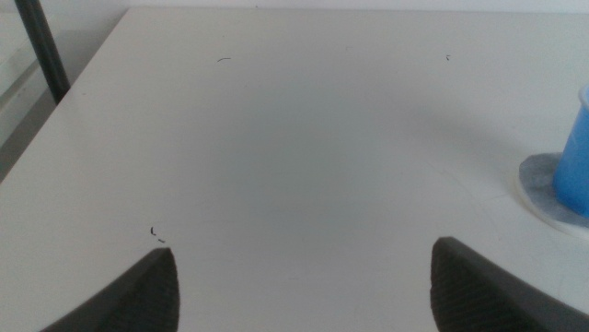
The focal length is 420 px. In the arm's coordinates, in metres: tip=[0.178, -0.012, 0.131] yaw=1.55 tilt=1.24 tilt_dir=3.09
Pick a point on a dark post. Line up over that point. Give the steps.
Dark post: at (41, 51)
Spot straight below the gripper: below the picture
Offset right in the picture ≈ -0.223 m
Offset up in the picture ≈ 0.284 m
Picture right, in the arm's axes = (cos(yaw), sin(yaw)) = (cos(1.55), sin(1.55)) = (0.021, 1.000)
Picture up, in the arm's axes = (-sin(yaw), cos(yaw)) = (-1.000, 0.021)
Move = offset right × picture right + offset up × picture up = -0.223 × (0.021, 1.000) + 0.284 × (-1.000, 0.021) = (-0.289, -0.217) m
Goal = tip + move = (0.178, -0.012) + (-0.289, -0.217) = (-0.111, -0.229) m
Length of the move = √((-0.289)² + (-0.217)²) = 0.361 m
Lined up before moving (within 0.02 m)? 0.361 ≥ 0.02, so no
